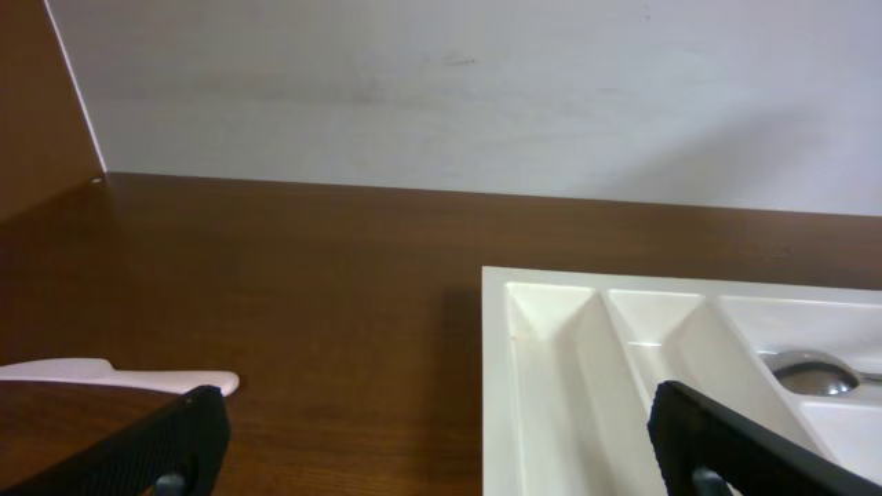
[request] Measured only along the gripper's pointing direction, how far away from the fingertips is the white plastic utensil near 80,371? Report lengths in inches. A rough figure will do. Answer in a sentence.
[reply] The along-axis distance from the fingertips to the white plastic utensil near 80,371 works out to 7 in.
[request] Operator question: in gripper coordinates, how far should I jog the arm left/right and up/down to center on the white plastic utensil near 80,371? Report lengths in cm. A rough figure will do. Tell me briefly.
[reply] Move 26 cm left and 15 cm down.
